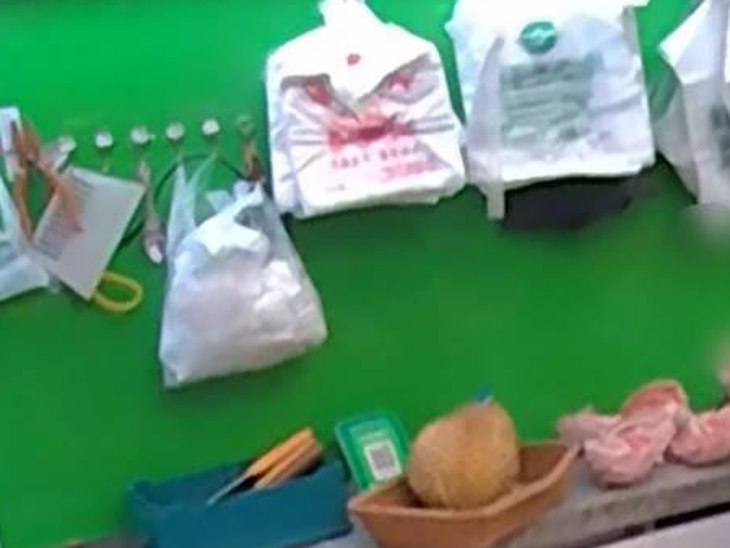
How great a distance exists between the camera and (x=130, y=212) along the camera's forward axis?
145.0 centimetres

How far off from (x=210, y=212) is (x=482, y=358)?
0.541 metres

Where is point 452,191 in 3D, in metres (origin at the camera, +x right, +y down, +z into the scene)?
(0.109, -0.103, 1.581)

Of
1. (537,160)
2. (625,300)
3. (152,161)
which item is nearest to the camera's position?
(152,161)

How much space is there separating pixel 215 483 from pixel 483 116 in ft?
1.867

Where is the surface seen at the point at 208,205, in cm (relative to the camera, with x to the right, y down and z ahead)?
(-17.7, -7.7, 145.3)

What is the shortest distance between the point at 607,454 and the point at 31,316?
74.8 cm

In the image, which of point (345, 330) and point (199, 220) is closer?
point (199, 220)

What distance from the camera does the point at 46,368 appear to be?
4.876 ft

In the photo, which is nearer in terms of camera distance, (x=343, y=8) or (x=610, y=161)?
(x=343, y=8)

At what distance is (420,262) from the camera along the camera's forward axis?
1.671 metres

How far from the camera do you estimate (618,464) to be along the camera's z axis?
1.660 metres

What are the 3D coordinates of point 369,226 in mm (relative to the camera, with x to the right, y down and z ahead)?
(6, -59, 1594)

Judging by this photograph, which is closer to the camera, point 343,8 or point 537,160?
point 343,8

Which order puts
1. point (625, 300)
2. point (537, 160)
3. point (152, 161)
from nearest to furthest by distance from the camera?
point (152, 161)
point (537, 160)
point (625, 300)

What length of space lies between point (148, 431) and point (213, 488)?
0.371 feet

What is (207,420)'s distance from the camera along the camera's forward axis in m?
1.674

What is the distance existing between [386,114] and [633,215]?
0.411 meters

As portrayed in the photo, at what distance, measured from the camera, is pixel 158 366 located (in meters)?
1.558

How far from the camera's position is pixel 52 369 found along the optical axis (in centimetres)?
149.4

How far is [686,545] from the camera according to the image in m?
1.704

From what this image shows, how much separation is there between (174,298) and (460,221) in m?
0.388

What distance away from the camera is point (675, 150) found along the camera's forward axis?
1.703 meters
